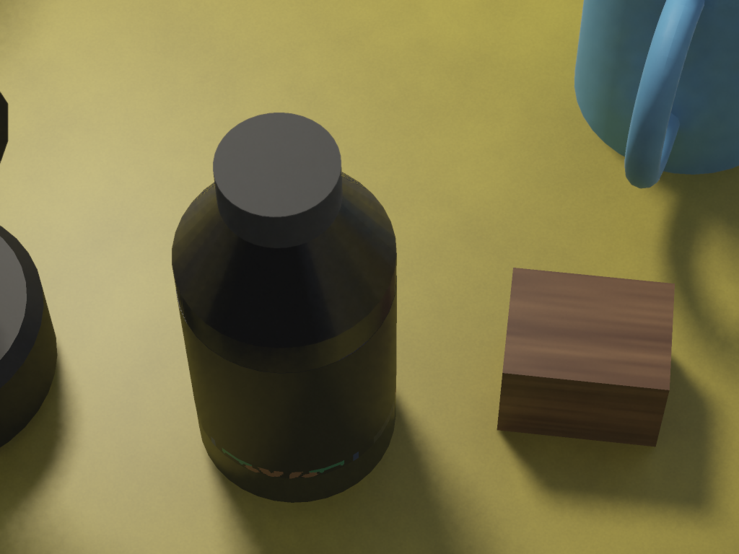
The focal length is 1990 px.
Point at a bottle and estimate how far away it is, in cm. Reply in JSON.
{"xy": [289, 313], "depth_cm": 47.7}
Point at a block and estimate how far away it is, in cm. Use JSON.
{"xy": [587, 357], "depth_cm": 53.8}
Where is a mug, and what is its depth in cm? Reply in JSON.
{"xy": [698, 91], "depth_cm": 57.6}
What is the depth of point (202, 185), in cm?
61.0
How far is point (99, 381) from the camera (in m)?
0.57
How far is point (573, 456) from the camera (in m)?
0.56
